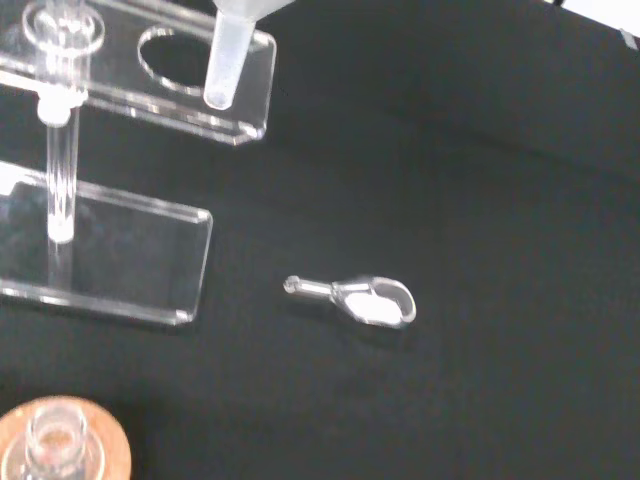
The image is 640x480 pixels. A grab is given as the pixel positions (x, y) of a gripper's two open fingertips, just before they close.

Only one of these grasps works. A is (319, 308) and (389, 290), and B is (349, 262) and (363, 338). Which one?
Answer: B

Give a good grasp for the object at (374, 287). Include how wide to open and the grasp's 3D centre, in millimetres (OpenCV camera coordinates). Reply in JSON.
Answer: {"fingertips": [[358, 270], [382, 333]], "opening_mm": 56, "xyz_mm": [37, 48, 483]}

